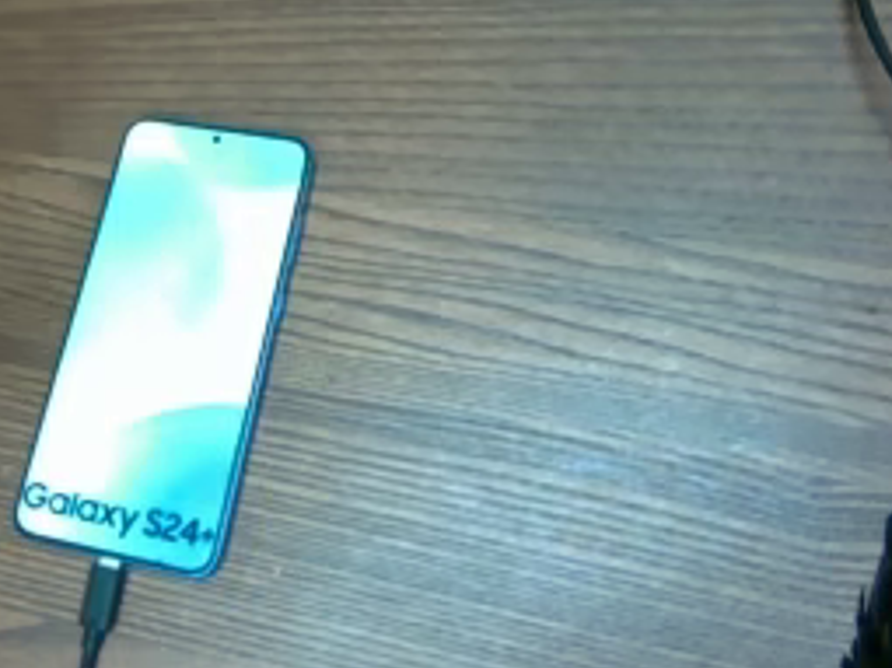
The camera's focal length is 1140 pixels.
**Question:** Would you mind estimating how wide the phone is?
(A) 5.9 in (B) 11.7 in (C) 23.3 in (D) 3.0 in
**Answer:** D

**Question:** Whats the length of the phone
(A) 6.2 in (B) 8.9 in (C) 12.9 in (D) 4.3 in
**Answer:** A

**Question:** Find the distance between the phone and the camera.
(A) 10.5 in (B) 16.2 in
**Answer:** B

